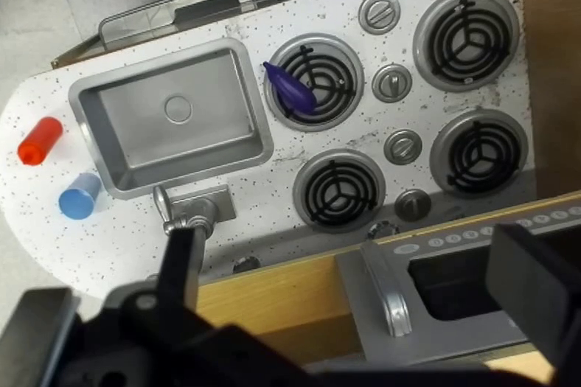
Operator: Switching this landscape shot to portrait by rotating it 90 degrees to the right, is the faucet below or above the bottle at (40, 140)?
Robot: below
Operator: To crop this photo so the cup stays in but the eggplant is cut off, which side should I trim from, right or left?
Robot: right
Operator: If paper is unrolled rightward across the image from beyond both, which of the bottle at (40, 140) or the faucet vanishes under it first?
Robot: the bottle
Operator: If the items were listed from top to bottom as they appear in the image, would the faucet come after the burner?
Robot: yes
